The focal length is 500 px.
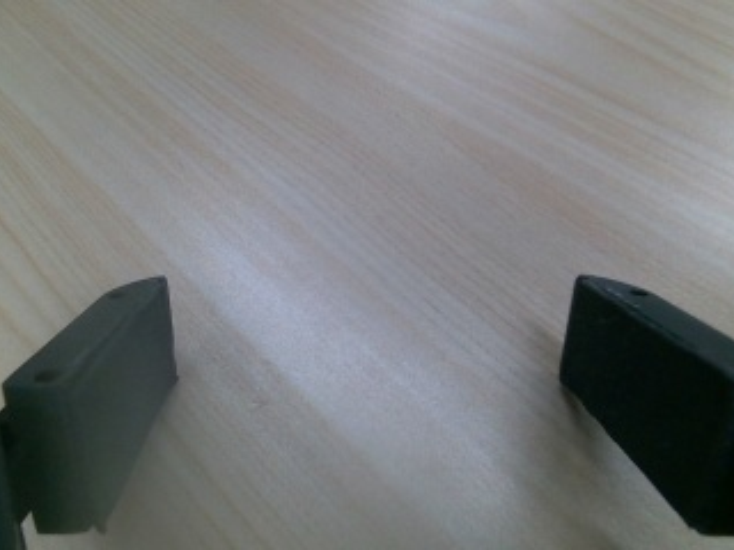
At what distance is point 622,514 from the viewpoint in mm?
95

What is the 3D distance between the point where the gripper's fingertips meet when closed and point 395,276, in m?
0.010

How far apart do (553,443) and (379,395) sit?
3.5cm

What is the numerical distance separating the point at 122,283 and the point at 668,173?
5.46 inches

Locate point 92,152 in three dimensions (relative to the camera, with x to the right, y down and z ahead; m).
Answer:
(-0.074, -0.033, 0.127)

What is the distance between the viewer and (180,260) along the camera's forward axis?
0.114 metres

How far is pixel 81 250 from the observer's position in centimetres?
11.3

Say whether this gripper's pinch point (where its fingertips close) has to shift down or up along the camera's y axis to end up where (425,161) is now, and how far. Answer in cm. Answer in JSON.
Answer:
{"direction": "up", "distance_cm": 3.6}

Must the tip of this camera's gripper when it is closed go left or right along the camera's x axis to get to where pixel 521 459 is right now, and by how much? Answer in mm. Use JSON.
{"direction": "right", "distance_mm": 31}

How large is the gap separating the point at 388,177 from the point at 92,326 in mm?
83

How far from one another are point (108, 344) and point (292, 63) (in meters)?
0.112

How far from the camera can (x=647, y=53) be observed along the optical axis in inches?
6.21

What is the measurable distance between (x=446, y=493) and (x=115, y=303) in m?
0.068

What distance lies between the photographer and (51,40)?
0.148 m

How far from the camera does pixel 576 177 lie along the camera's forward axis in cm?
13.3

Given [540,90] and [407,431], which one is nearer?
[407,431]

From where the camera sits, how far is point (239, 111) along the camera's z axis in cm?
13.7

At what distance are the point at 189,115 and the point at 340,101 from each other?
0.043 meters

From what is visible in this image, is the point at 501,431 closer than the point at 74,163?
Yes

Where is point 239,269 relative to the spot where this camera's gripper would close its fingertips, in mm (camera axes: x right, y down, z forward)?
(-28, -8, 1)

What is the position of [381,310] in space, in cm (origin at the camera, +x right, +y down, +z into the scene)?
(0.3, 0.8, 11.1)

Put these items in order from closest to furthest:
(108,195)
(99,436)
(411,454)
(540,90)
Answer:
(99,436) < (411,454) < (108,195) < (540,90)

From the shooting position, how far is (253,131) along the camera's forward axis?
0.439 feet

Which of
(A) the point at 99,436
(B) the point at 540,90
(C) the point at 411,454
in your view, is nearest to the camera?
(A) the point at 99,436

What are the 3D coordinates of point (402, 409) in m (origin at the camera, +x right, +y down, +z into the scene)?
(0.007, 0.027, 0.101)

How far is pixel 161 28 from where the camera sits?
0.153m

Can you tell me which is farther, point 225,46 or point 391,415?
point 225,46
